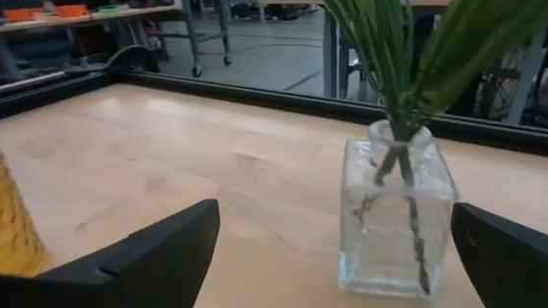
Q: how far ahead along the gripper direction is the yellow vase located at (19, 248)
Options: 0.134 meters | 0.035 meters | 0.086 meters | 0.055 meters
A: 0.055 meters
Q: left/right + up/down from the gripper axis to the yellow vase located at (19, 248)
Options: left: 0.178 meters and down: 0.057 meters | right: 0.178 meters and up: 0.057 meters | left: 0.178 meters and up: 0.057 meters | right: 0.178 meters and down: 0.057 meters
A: left: 0.178 meters and down: 0.057 meters
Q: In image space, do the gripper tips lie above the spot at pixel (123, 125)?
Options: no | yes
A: no
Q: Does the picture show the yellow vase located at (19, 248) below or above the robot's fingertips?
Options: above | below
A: below
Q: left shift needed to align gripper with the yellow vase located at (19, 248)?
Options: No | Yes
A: Yes
